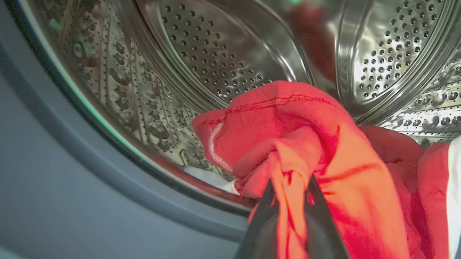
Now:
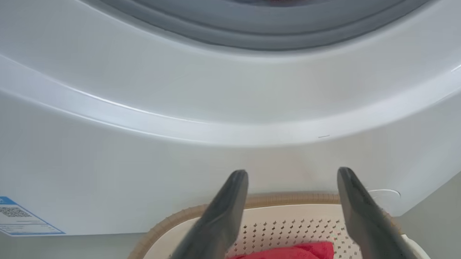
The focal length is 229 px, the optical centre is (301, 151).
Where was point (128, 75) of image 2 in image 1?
out of view
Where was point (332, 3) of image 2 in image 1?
out of view
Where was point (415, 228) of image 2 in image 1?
out of view
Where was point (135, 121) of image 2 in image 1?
out of view
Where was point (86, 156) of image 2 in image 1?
out of view
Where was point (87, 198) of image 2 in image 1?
out of view
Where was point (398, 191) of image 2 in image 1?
out of view
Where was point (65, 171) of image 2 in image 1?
out of view
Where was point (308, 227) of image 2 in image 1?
out of view
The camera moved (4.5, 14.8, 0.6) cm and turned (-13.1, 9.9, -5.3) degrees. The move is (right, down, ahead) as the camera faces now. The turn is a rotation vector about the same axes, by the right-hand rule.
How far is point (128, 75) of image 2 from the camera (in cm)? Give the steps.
Match in image 1: out of view, so can't triangulate
Depth: about 16.0 cm
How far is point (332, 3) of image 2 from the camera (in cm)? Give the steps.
Match in image 1: out of view, so can't triangulate
Depth: about 14.6 cm
